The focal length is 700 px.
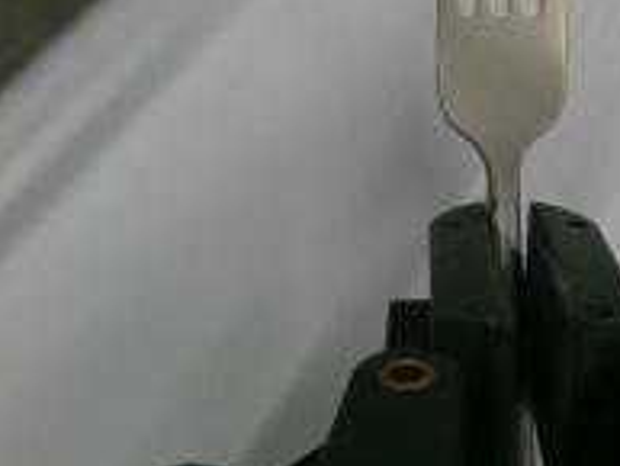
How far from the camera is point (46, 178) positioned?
6.65 inches

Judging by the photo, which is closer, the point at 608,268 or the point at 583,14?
the point at 608,268

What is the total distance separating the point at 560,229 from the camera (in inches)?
3.60

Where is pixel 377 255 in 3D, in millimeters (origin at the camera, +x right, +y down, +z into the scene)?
(15, 5, 147)

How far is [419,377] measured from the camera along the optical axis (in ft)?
0.235

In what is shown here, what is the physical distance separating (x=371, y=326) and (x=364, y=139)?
1.78 inches

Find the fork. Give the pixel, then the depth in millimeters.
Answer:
(499, 43), 122 millimeters

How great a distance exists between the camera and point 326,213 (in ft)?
0.505

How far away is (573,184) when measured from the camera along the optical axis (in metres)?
0.147

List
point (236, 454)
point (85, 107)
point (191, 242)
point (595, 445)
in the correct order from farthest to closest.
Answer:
point (85, 107), point (191, 242), point (236, 454), point (595, 445)

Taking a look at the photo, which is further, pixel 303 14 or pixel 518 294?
pixel 303 14

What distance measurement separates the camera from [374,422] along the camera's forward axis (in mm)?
64

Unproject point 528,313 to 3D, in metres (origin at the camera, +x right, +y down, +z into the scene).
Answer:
(0.030, 0.011, 0.091)

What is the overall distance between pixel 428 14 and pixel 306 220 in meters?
0.065

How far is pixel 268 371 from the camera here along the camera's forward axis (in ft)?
0.459

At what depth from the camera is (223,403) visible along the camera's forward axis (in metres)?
0.139

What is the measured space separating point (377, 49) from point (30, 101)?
83 millimetres
